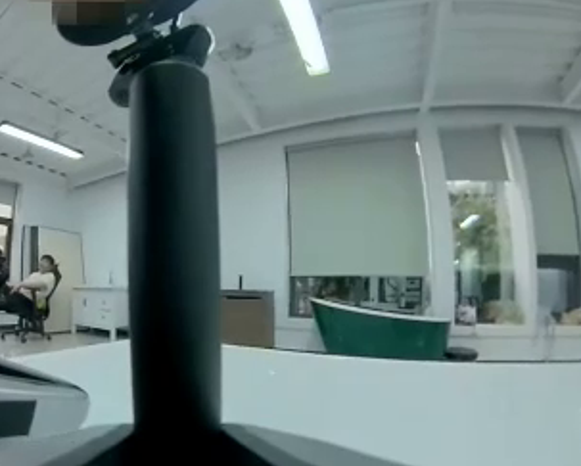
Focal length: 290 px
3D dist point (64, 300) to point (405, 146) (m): 5.17
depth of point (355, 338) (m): 2.43
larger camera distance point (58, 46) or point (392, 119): point (392, 119)
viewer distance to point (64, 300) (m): 3.49
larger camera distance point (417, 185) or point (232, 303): point (417, 185)
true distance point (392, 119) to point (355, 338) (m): 2.43
